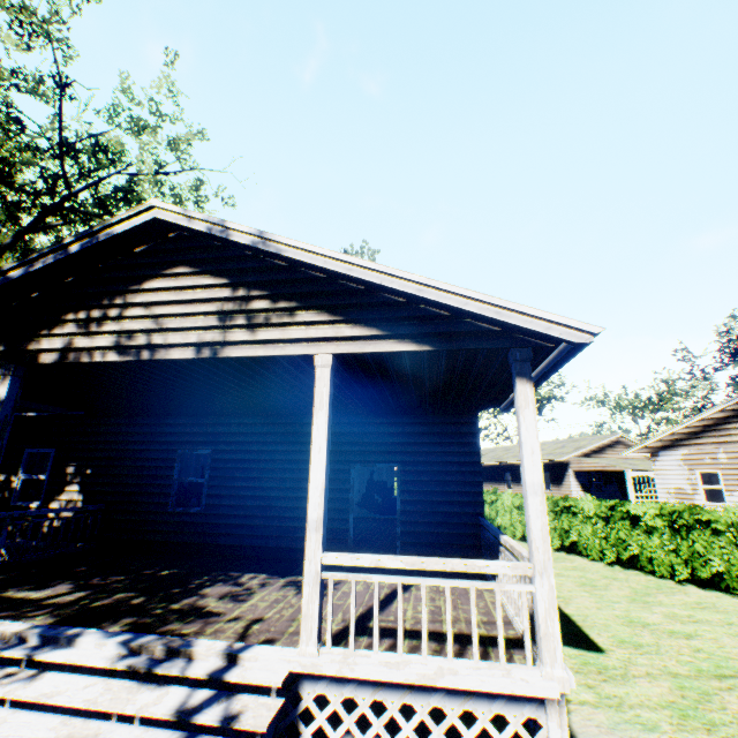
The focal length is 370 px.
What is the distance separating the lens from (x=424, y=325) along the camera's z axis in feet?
15.8

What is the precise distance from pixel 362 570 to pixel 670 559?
10.2 metres

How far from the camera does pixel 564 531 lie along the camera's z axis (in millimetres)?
15352

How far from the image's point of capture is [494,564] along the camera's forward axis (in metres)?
3.99

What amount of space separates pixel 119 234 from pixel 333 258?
11.1 ft

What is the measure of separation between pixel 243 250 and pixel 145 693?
5437 mm

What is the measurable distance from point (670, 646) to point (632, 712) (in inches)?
117

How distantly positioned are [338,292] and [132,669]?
4.88 meters

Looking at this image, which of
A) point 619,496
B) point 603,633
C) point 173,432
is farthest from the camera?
point 619,496

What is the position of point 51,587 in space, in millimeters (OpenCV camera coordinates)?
(-5505, 3787, 6395)

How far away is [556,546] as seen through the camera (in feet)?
50.7

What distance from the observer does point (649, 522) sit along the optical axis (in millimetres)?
11836

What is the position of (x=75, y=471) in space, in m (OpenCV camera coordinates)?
(-8.40, 2.92, 10.56)

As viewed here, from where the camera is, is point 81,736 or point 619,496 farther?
point 619,496

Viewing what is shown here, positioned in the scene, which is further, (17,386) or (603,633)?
(603,633)

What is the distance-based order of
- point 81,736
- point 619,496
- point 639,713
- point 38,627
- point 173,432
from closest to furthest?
point 81,736 < point 38,627 < point 639,713 < point 173,432 < point 619,496

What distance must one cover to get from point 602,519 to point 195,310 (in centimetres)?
1546

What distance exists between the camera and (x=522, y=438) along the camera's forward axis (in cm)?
426

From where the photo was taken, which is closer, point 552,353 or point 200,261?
point 552,353

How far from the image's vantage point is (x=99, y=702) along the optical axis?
3.59 metres

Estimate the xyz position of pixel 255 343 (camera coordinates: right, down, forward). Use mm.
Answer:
(-1582, -361, 5141)

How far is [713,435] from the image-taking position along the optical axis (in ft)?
56.7

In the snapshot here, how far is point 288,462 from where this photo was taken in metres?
9.67
